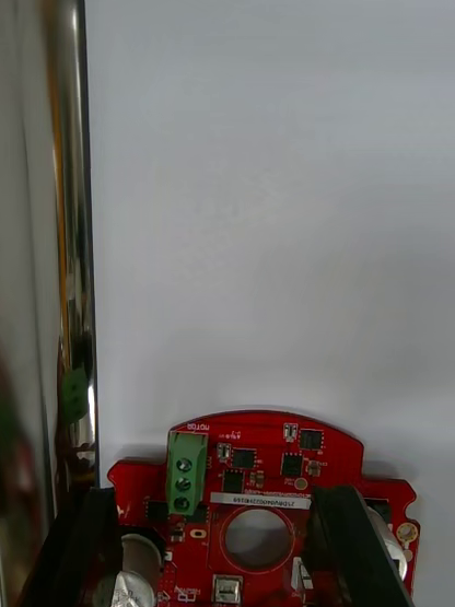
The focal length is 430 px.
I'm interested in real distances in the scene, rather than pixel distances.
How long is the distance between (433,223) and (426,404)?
49mm

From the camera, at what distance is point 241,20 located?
0.10m

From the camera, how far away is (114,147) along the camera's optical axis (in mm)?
102

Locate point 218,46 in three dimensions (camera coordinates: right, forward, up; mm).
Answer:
(-2, 97, 59)

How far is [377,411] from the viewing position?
0.12 meters

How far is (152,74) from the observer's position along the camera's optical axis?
0.321 feet

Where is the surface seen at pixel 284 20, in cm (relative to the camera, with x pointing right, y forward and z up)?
(1.3, 9.6, 6.4)

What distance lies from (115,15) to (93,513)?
0.362 feet

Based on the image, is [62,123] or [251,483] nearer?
[62,123]

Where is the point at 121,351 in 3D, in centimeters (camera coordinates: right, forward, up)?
(-2.8, 11.4, -1.3)

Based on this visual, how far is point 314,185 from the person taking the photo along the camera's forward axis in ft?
0.34

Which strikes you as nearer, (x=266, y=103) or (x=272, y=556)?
(x=266, y=103)

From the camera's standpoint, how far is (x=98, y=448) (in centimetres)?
12.0

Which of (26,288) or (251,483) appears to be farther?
(251,483)

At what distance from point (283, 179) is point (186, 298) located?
3.8 centimetres

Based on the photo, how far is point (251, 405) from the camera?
119 millimetres

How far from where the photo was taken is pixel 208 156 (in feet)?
0.34

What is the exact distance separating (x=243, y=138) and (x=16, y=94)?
50mm

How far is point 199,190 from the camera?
105 millimetres

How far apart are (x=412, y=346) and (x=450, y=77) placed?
0.218ft
